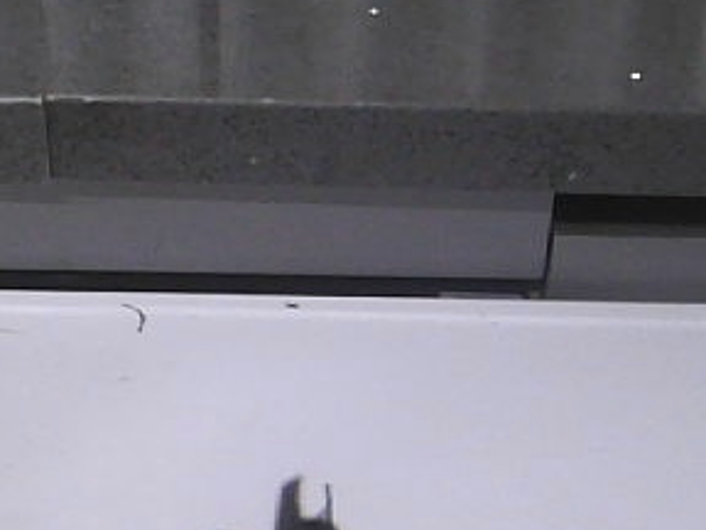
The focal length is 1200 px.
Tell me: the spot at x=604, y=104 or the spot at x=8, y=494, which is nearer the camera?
the spot at x=8, y=494
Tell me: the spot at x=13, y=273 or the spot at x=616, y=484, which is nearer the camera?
the spot at x=616, y=484
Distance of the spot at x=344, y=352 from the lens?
around 515 millimeters
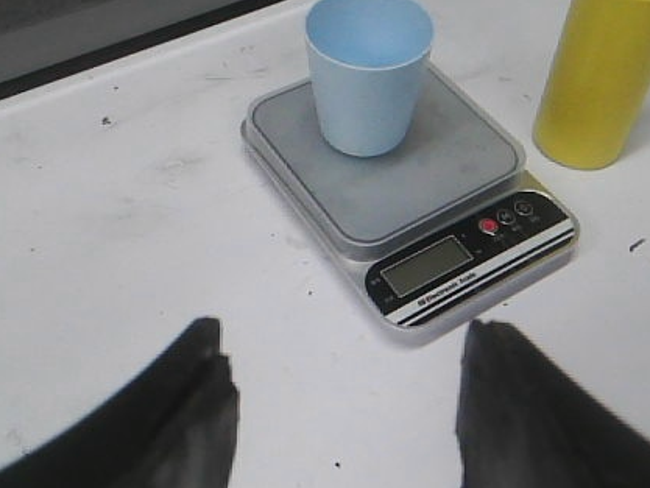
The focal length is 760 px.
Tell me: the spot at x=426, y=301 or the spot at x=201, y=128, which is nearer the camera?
the spot at x=426, y=301
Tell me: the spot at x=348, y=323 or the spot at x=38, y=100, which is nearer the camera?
the spot at x=348, y=323
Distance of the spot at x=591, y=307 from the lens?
around 455 millimeters
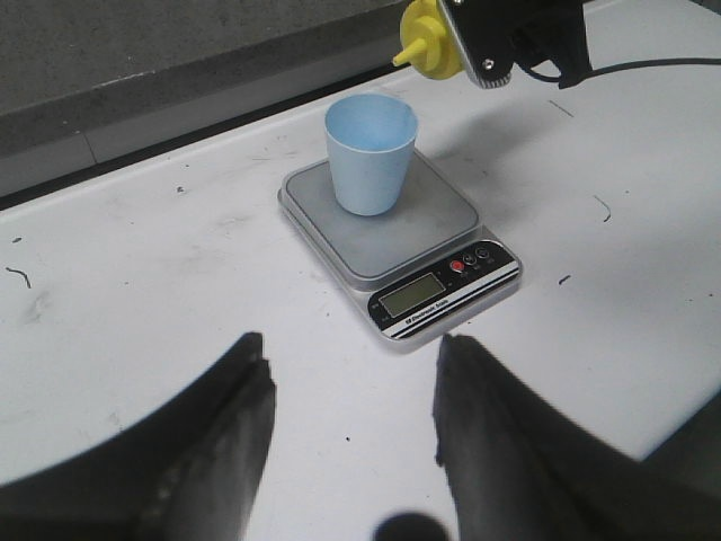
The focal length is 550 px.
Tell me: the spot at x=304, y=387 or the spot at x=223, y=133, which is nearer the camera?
the spot at x=304, y=387
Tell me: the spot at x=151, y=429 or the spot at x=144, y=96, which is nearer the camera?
the spot at x=151, y=429
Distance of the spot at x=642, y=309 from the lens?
around 472 millimeters
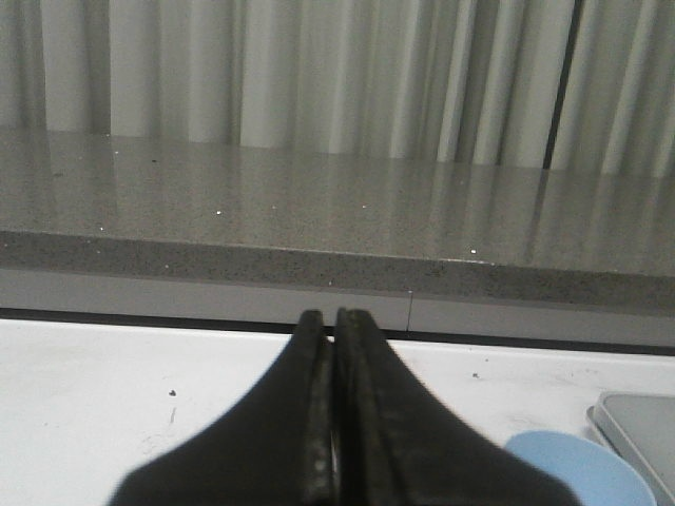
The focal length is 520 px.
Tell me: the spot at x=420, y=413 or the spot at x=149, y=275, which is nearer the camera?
the spot at x=420, y=413
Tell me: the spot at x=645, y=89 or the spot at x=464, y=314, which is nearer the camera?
the spot at x=464, y=314
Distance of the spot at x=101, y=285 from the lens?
around 536 millimeters
